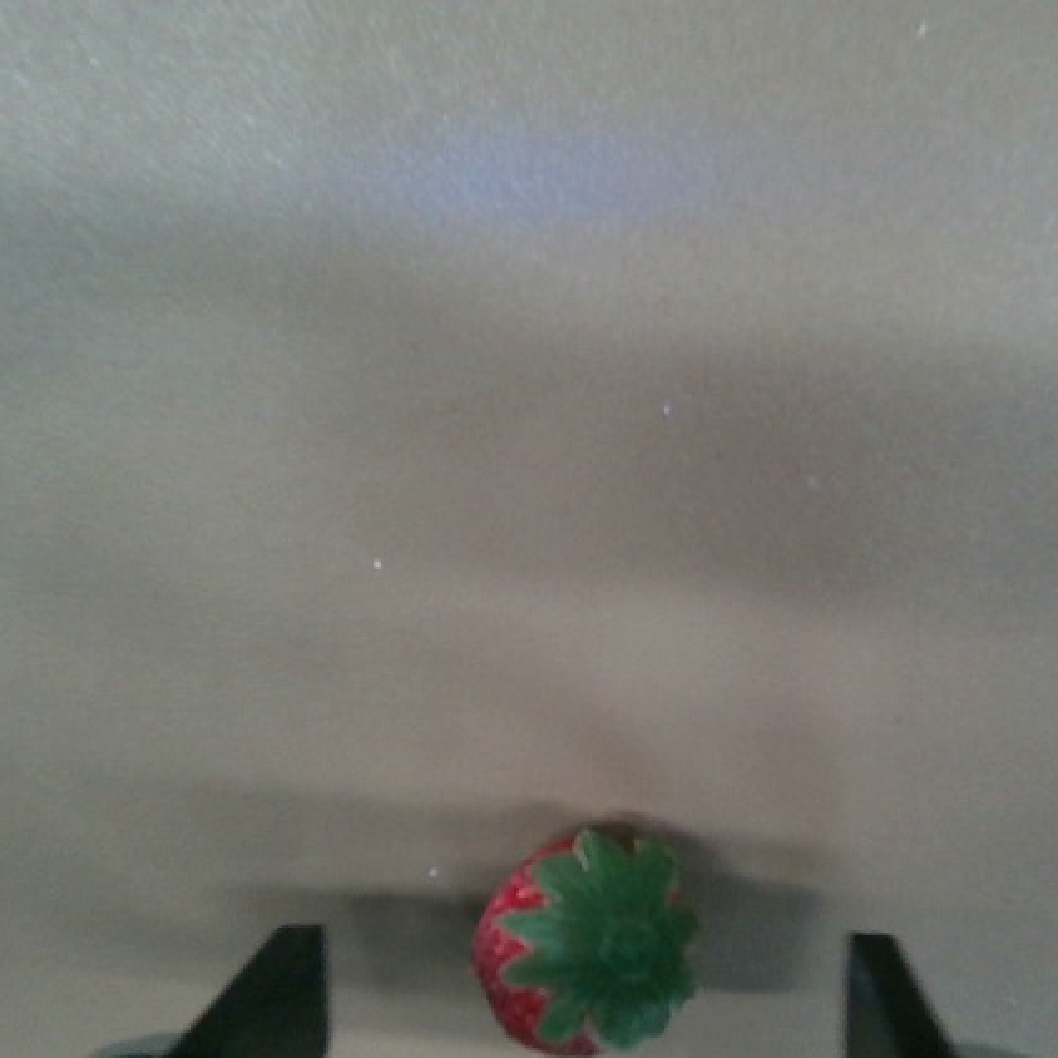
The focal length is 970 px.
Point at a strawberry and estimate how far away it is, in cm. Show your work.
Position in the image: (582, 941)
Edge pixels: (545, 846), (632, 1045)
Size in the image = √((632 - 545)² + (1045 - 846)²) = 217 px
Physical size ≈ 3.1 cm
Distance from the camera = focal length · physical size / size in the image = 970 · 3.1 / 217 = 13.9 cm
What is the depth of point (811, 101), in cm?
11.8
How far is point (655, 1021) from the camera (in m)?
0.141
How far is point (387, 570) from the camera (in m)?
0.138
